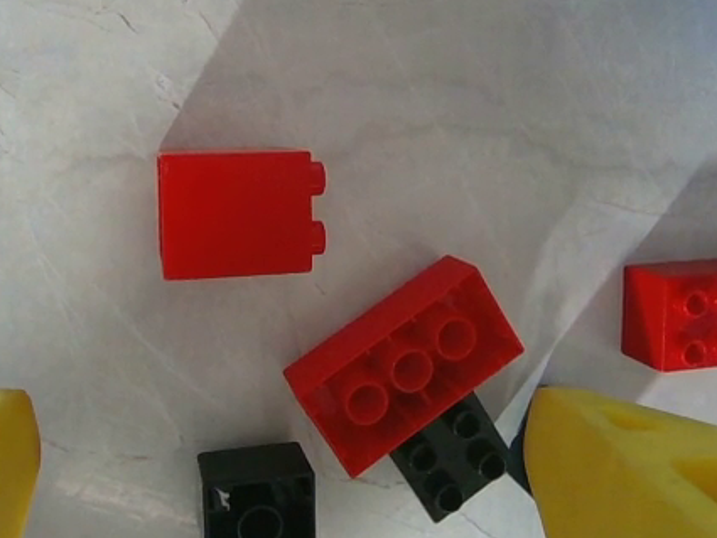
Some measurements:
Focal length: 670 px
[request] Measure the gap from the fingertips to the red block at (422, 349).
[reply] about 11.0 centimeters
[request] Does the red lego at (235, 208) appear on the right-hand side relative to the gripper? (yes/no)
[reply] no
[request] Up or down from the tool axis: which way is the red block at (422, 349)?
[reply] down
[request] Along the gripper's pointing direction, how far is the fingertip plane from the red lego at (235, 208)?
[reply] about 7.8 centimeters
